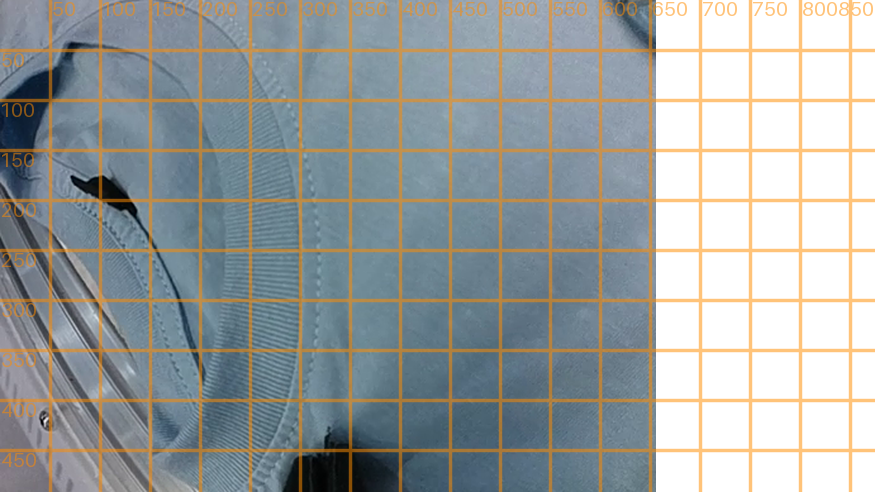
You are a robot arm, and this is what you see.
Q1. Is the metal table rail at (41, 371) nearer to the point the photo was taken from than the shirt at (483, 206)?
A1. No.

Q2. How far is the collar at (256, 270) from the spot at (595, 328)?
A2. ~2.9 inches.

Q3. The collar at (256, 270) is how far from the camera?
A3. ~4.0 inches.

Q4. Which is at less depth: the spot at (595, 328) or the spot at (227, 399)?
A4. The spot at (595, 328).

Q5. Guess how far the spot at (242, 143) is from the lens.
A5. ~4.0 inches.

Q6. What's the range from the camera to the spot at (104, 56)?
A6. ~5.1 inches.

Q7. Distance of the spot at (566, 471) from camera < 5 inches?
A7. Yes.

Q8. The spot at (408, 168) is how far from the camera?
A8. ~3.3 inches.

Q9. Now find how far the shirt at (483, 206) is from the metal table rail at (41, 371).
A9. ~7.8 inches.

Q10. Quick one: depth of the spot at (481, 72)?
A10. ~3.1 inches.

